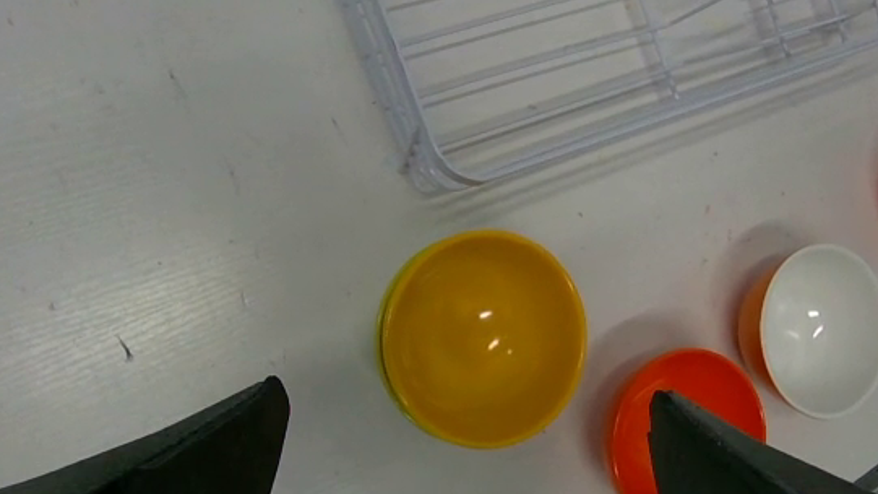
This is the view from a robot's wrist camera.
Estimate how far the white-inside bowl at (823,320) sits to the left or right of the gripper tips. The lateral shift required before the jaws line up with the white-inside bowl at (823,320) is 25.0 centimetres right.
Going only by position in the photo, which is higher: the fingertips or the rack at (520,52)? The rack at (520,52) is higher in the photo.
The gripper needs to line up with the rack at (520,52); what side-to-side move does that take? The side-to-side move that centers the gripper on the rack at (520,52) is 2.0 centimetres right.
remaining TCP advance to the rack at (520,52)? Counting only the direction the gripper points, the rack at (520,52) is ahead of the jaw tips by 31.4 centimetres.
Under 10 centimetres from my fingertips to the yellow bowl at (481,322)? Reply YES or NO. NO
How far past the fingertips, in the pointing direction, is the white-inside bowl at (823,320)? Along the tool axis, the white-inside bowl at (823,320) sits beyond the tool tip by 22.4 centimetres.
